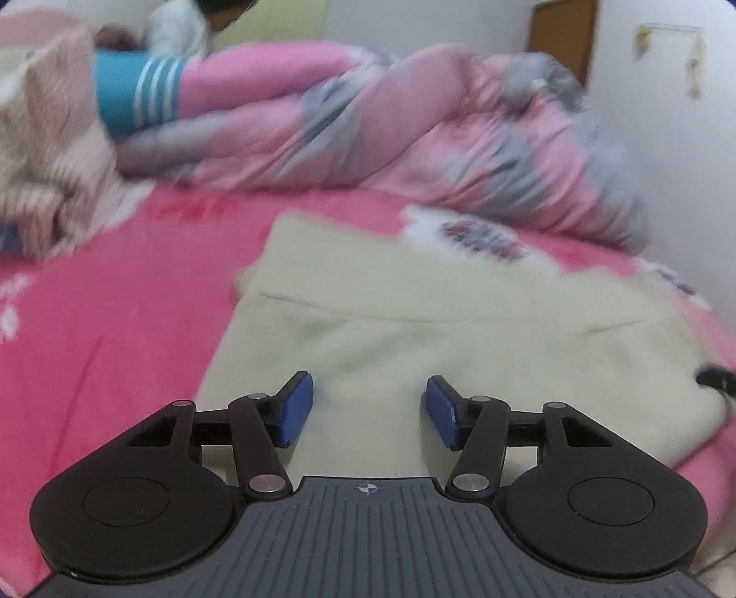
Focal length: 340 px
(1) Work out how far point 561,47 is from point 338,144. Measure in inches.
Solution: 94.5 inches
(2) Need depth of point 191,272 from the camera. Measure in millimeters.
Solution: 253 millimeters
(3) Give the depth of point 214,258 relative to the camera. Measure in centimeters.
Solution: 28.0 centimeters
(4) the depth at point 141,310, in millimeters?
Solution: 198 millimeters
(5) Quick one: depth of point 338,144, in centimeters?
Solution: 47.5 centimeters
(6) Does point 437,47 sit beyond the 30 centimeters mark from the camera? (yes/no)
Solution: yes
